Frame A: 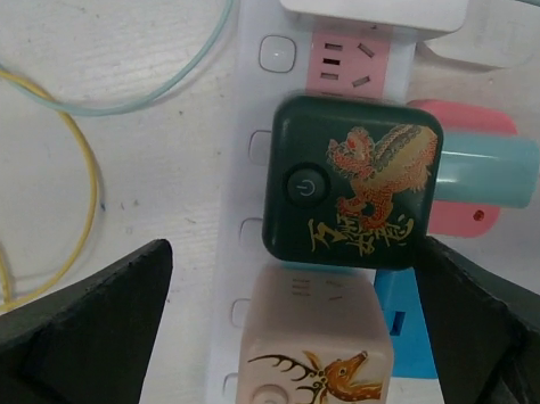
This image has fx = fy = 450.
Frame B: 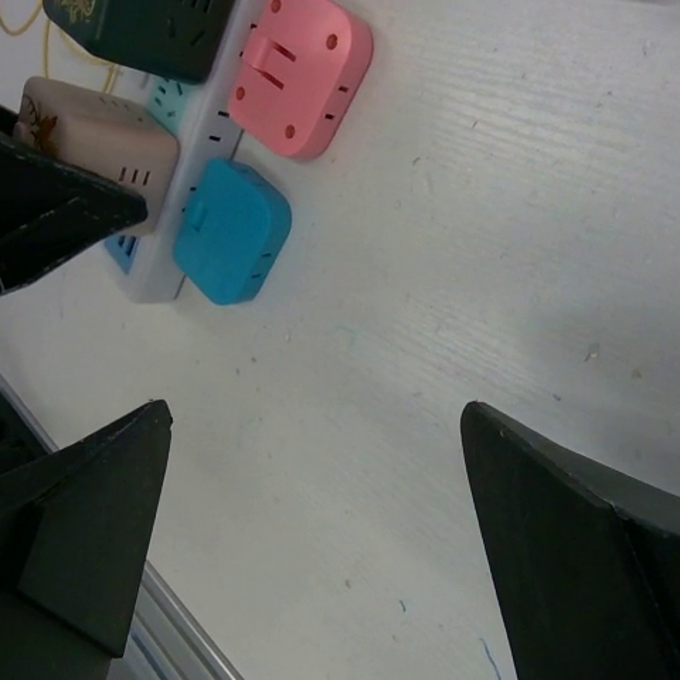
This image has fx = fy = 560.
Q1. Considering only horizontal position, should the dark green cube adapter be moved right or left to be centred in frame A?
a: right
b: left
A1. b

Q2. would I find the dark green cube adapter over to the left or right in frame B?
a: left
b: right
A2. a

